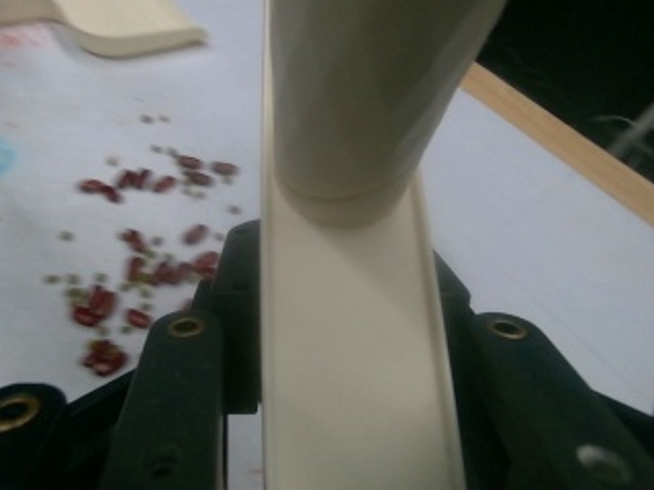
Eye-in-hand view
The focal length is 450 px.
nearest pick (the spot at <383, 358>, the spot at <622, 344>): the spot at <383, 358>
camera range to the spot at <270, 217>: 86 millimetres
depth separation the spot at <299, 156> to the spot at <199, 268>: 161 millimetres
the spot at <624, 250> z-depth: 342 millimetres
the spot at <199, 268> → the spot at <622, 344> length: 257 millimetres
